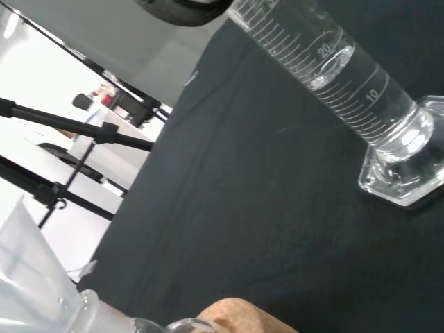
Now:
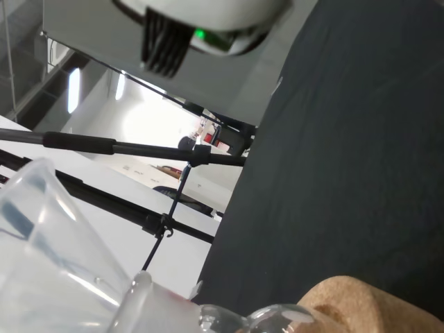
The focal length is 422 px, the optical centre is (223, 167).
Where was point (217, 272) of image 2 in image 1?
[113, 256]
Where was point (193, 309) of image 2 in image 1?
[128, 323]
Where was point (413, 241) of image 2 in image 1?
[291, 271]
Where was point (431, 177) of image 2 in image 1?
[312, 223]
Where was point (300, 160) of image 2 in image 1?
[209, 168]
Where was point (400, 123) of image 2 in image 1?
[296, 168]
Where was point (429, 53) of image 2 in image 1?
[326, 114]
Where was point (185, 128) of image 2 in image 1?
[83, 85]
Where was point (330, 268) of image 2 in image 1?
[225, 277]
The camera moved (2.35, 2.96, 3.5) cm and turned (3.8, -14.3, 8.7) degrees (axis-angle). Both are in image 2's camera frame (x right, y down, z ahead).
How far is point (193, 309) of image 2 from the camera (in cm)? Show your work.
In image 1: (128, 323)
Lens distortion: small
With the camera's turn undone = (128, 323) rotated by (-3.8, 14.3, -8.7) degrees = (260, 357)
Shift in x = 260 - 193 = 67 px
Pixels from centre = 260 - 223 = 37 px
Depth = (focal length * move right - pixels from centre * move ahead) / shift = (422 * 2.35 - 37 * 3.5) / 67 = (991.7 - 129.5) / 67 = 862.2 / 67 = 12.9 cm
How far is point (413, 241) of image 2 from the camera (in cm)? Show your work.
In image 1: (291, 271)
Lens distortion: small
With the camera's turn undone = (291, 271) rotated by (-3.8, 14.3, -8.7) degrees = (428, 290)
Shift in y = 290 - 241 = 49 px
Pixels from centre = 290 - 167 = 123 px
Depth = (focal length * move down - pixels from centre * move ahead) / shift = (422 * 2.96 - 123 * 3.5) / 49 = (1249.12 - 430.5) / 49 = 818.62 / 49 = 16.7 cm
